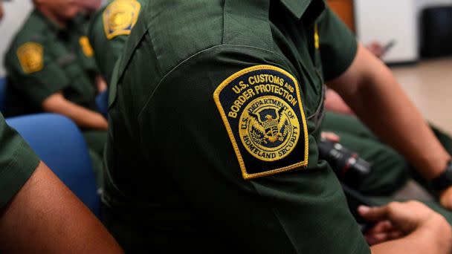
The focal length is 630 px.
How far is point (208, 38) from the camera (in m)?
0.566
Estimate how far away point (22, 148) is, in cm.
58.5
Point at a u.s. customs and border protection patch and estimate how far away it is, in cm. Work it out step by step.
Pixel: (264, 120)
Edge pixels: (247, 68), (280, 171)
Size in the image = √((280 − 247)² + (171 − 68)²) = 108 px
True size ≈ 9.7 cm
Depth = focal length × true size / size in the image = 630 × 9.7 / 108 = 56.6 cm
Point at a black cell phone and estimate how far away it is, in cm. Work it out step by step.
Pixel: (355, 203)
Edge pixels: (343, 183), (369, 229)
Size in the image = √((369 − 343)² + (229 − 183)²) = 53 px
True size ≈ 7.0 cm
Depth = focal length × true size / size in the image = 630 × 7.0 / 53 = 83.2 cm
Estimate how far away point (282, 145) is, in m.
0.572
